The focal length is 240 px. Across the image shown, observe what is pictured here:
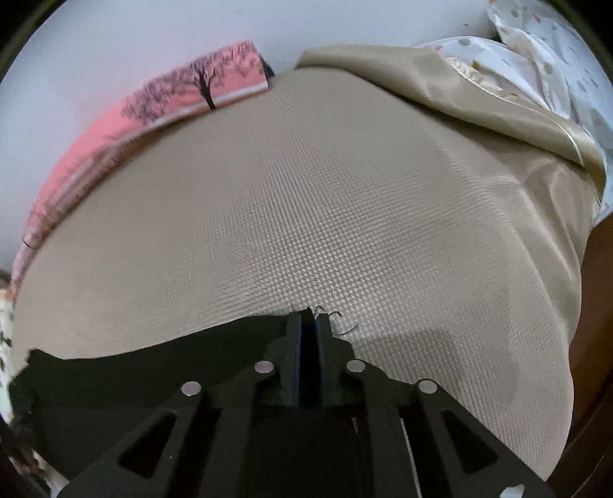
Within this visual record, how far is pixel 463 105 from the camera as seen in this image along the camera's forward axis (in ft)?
0.678

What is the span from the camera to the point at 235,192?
189 mm

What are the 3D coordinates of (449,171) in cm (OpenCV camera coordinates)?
(11.7, -7.2, 15.6)

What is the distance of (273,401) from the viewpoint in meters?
0.067

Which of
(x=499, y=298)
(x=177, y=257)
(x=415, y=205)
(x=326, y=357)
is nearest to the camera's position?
(x=326, y=357)

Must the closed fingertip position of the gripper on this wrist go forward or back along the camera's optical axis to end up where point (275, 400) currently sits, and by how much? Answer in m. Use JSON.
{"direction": "back", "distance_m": 0.062}

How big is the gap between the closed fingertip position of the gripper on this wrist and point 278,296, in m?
0.027

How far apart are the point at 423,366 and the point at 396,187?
0.403 feet

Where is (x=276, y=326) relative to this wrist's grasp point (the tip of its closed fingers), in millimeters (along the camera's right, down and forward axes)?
(-18, 2, 4)

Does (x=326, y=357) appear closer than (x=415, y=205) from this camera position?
Yes

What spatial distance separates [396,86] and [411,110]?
72 mm

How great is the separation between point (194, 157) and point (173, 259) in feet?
0.414

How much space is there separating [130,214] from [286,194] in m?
0.196

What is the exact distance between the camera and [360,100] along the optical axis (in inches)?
8.34

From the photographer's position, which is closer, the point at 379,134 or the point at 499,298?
the point at 499,298

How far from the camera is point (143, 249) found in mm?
191

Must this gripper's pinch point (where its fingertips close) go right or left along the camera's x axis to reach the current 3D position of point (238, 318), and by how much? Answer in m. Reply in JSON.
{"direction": "left", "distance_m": 0.044}

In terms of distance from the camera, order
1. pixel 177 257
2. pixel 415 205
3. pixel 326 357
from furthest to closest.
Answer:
pixel 177 257, pixel 415 205, pixel 326 357

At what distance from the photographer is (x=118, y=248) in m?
0.203

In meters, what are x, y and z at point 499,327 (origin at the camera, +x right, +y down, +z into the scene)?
(0.122, 0.043, 0.107)

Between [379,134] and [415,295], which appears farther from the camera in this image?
[379,134]

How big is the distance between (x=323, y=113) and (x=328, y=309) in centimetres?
19.6

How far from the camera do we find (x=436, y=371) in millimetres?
108

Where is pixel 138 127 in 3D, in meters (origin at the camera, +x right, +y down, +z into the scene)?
(-0.242, -0.192, 0.241)

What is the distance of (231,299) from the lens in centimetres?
15.1

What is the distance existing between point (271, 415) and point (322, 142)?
202mm

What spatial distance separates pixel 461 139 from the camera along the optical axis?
0.179m
